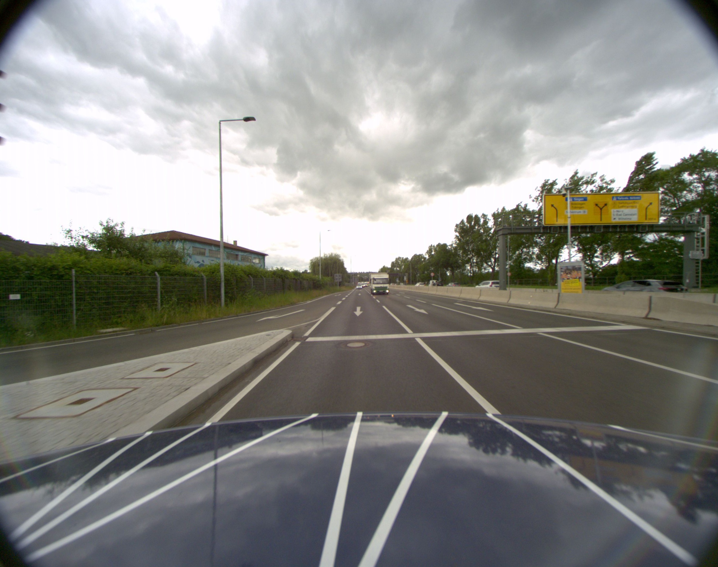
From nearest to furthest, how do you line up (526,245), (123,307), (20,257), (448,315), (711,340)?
(711,340) < (123,307) < (448,315) < (20,257) < (526,245)

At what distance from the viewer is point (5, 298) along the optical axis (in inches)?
328

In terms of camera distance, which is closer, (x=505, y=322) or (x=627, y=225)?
(x=505, y=322)

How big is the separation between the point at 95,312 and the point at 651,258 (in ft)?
155

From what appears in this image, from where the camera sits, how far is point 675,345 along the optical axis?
6422mm

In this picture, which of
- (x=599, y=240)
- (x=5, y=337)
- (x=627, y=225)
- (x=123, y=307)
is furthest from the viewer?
(x=599, y=240)

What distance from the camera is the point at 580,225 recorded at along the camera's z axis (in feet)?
65.4

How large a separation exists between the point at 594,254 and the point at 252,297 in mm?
45275

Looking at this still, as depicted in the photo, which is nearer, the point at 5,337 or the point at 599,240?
the point at 5,337

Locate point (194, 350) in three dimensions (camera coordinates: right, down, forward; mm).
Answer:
(-4678, 1804, 7119)

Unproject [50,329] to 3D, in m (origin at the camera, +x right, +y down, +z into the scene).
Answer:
(-10.39, 1.44, 8.45)

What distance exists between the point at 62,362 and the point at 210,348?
347 centimetres

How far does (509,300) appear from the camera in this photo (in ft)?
50.1

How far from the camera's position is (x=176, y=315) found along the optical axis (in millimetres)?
11403

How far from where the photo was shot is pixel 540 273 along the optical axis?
176ft

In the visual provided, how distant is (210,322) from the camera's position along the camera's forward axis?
12.2m

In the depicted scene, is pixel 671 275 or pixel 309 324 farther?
pixel 671 275

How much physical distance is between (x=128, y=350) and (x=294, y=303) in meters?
13.1

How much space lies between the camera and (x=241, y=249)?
48914mm

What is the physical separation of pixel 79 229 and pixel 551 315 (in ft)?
77.7

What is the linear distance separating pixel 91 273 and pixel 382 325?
12.0 meters

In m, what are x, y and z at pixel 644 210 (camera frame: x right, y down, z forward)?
(22.44, -5.98, 19.91)

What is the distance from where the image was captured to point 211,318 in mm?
12492
